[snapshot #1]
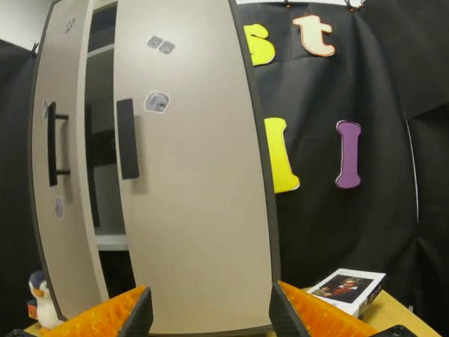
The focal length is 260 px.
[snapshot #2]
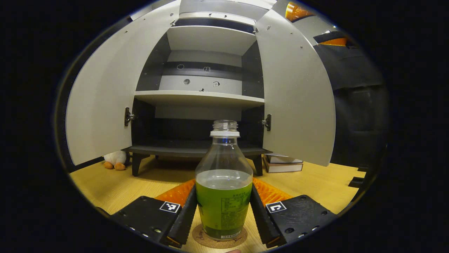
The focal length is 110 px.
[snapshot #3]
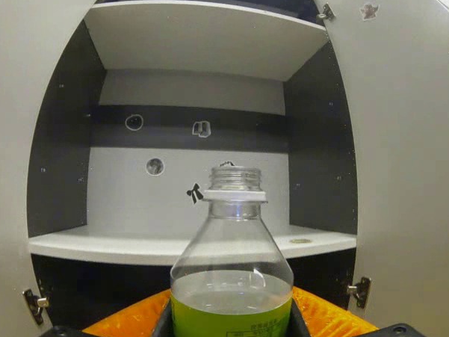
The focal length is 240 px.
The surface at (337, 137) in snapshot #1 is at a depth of 923 mm.
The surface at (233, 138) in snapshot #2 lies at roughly 113 mm from the camera.
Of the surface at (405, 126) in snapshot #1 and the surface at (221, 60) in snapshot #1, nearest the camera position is the surface at (221, 60) in snapshot #1.
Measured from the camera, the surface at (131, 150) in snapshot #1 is 394 mm away.
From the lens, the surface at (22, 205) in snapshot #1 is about 695 mm away.
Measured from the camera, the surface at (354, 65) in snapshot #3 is 334 mm away.
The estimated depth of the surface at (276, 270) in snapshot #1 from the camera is 389 mm.
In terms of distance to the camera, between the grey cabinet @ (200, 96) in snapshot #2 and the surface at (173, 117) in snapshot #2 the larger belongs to the surface at (173, 117) in snapshot #2.
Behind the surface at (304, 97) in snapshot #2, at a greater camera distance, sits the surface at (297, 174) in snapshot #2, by 187 mm.
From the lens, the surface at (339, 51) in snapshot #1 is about 934 mm away.
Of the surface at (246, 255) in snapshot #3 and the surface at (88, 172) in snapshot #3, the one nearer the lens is the surface at (246, 255) in snapshot #3.
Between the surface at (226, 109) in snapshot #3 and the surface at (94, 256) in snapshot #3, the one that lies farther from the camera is the surface at (226, 109) in snapshot #3.
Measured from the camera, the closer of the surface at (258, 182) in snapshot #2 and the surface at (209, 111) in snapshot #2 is the surface at (258, 182) in snapshot #2.
